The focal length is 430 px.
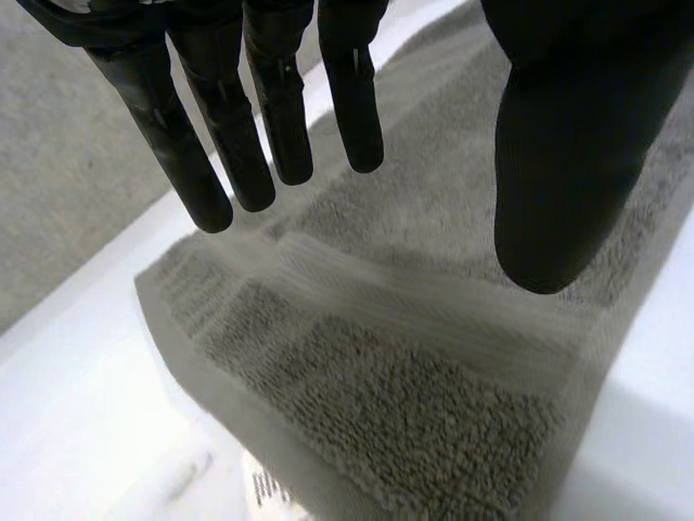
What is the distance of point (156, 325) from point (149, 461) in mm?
120

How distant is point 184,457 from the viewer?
212 mm

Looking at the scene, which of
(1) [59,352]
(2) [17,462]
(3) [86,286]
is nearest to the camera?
(2) [17,462]

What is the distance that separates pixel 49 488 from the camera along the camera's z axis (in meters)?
0.249

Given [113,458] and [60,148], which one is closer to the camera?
[113,458]

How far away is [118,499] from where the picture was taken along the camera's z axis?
0.213 meters

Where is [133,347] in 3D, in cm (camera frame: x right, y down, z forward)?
(-16.2, 6.4, 32.1)

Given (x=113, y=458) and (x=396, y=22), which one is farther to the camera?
(x=396, y=22)

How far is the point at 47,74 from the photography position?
0.577m

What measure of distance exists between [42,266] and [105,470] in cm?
51.0

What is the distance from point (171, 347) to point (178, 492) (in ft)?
0.358

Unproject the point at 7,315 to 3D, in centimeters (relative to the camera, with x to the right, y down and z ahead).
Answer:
(-49.3, 7.4, 61.0)

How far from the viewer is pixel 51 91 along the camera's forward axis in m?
0.583

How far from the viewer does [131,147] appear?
25.69 inches

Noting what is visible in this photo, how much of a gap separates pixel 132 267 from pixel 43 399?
0.168m

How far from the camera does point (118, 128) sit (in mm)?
637

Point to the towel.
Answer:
(412, 358)

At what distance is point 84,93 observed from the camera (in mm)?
605
